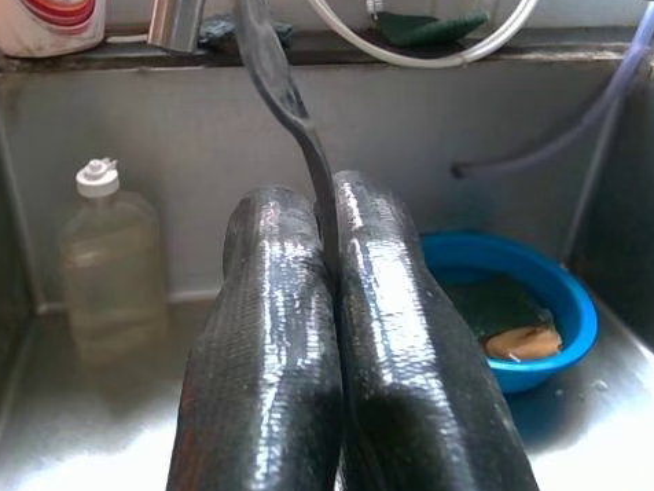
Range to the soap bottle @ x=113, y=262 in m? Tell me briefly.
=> Depth: 0.39 m.
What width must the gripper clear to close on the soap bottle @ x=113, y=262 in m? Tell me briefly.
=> Just about 0.07 m.
